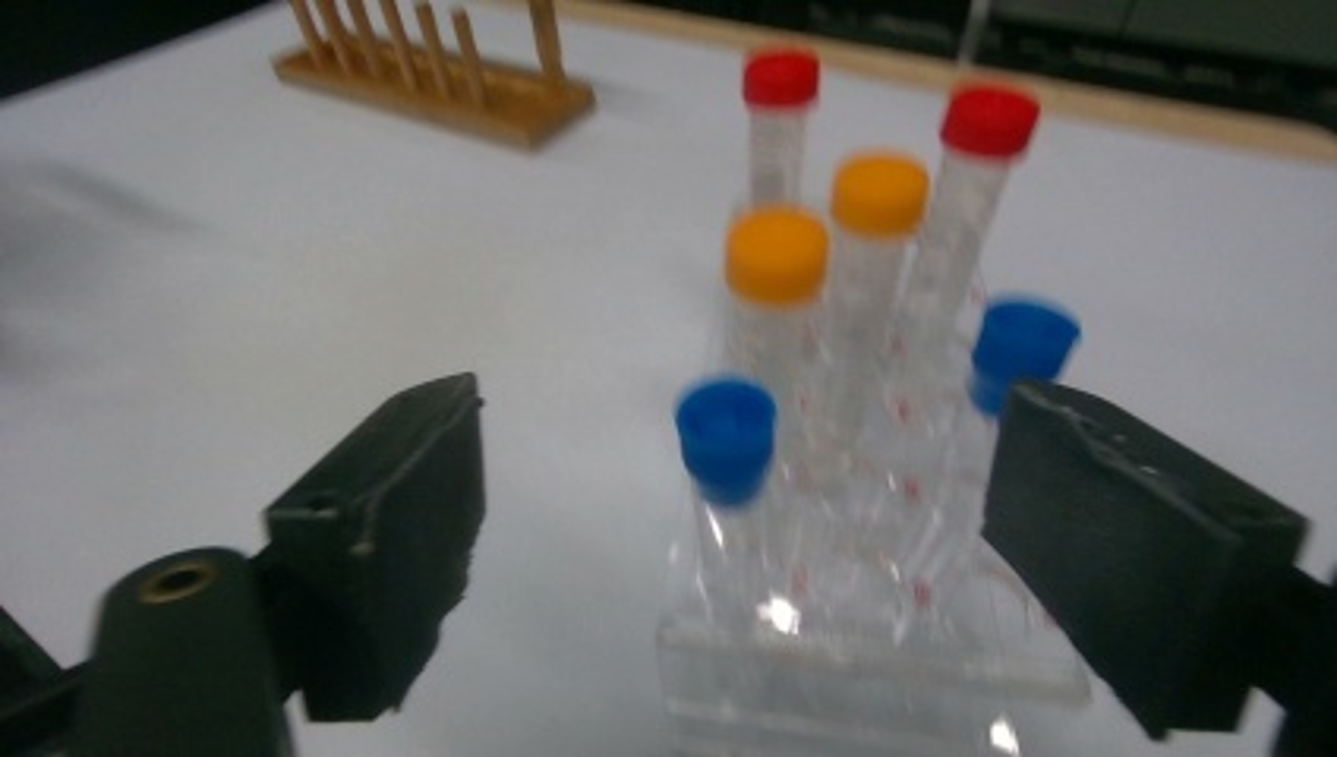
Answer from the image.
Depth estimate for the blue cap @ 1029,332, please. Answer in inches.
4.7 inches

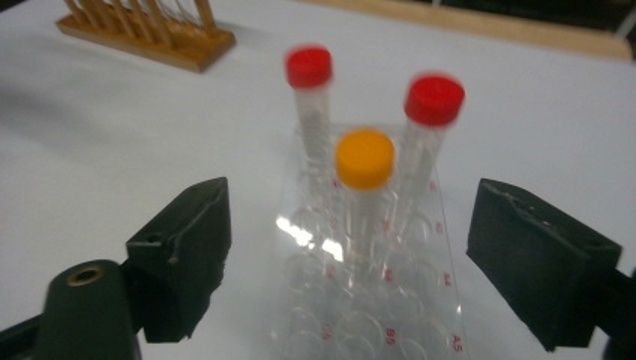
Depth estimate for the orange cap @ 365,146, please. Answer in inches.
4.4 inches

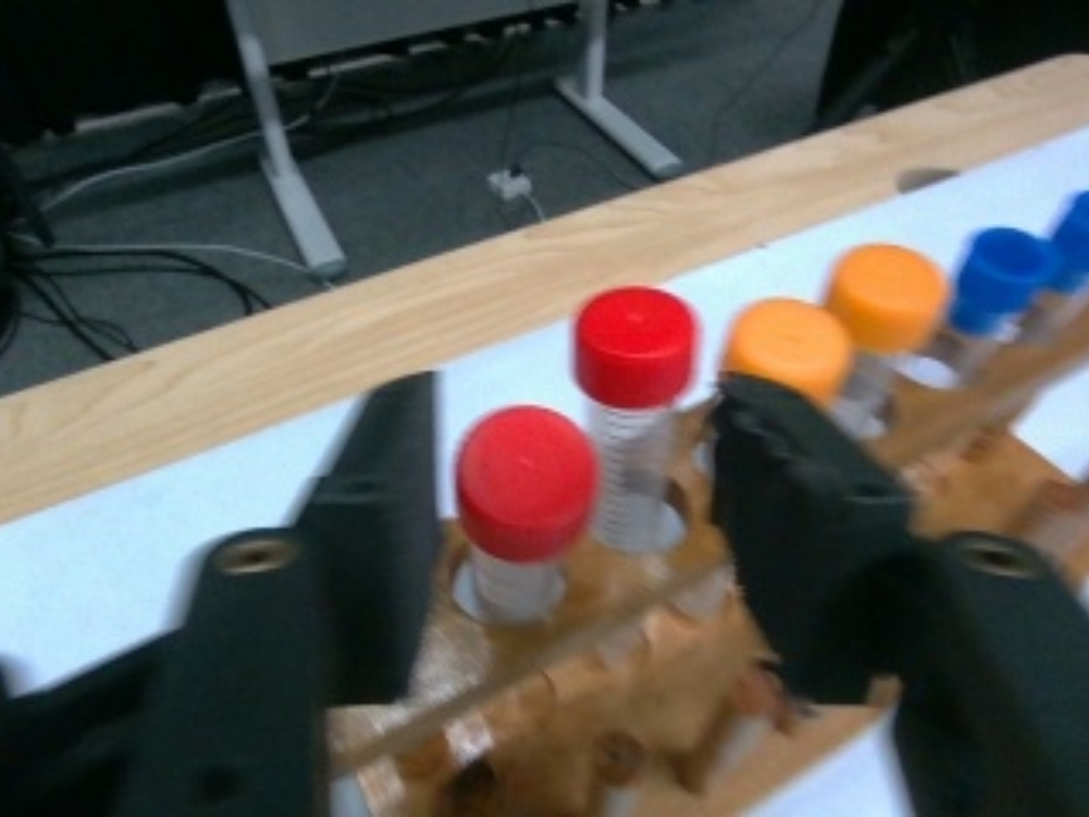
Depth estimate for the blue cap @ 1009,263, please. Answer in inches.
5.9 inches

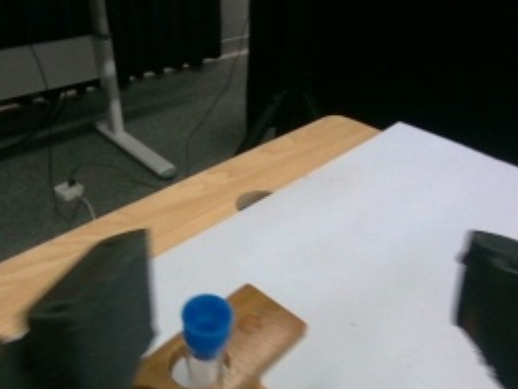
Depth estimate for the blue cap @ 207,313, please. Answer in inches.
5.6 inches

